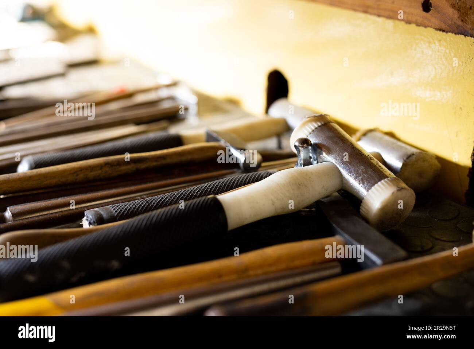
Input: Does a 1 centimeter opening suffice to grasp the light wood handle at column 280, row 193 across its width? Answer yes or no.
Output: No.
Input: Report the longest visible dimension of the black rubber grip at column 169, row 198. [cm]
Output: 11.9 centimeters.
